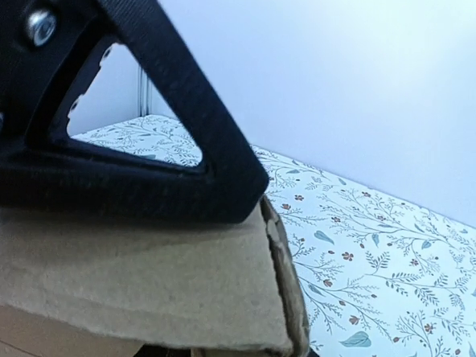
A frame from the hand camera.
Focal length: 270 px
Would cropping away the left half of this picture keep the part of the box at pixel (56, 285) in view?
Answer:
No.
To set a sponge in the same half of the image as the part of the box at pixel (56, 285), should the robot put it in the left or right half?
Answer:
Left.
